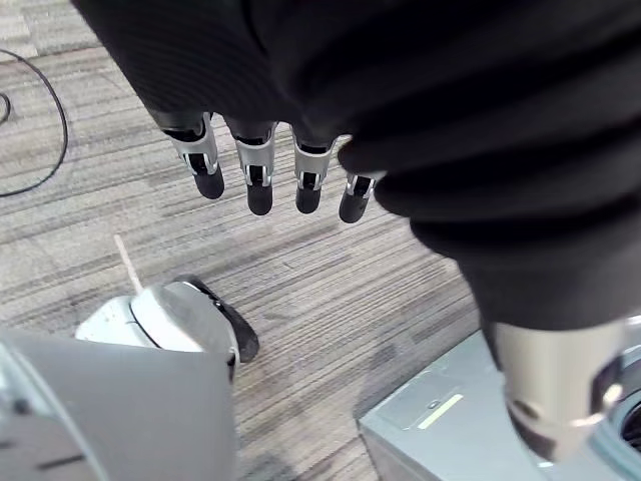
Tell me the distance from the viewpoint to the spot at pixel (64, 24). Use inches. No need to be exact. 20
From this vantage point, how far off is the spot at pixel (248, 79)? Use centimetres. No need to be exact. 7
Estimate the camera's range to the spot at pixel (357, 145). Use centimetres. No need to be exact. 6
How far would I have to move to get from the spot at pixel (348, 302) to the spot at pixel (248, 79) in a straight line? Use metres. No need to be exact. 0.58
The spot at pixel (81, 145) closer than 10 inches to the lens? No.
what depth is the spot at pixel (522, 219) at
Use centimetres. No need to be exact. 6
